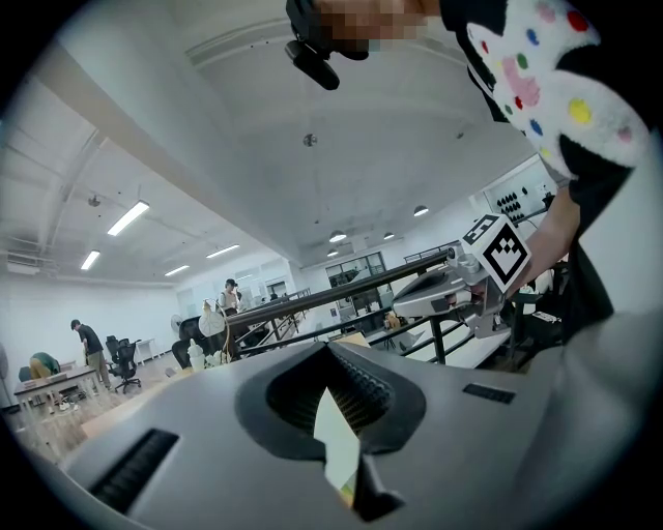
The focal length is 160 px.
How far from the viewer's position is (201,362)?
0.581m

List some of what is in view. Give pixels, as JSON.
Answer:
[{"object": "folder", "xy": [337, 445]}]

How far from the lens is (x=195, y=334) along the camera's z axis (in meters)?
0.868

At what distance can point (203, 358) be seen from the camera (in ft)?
1.975
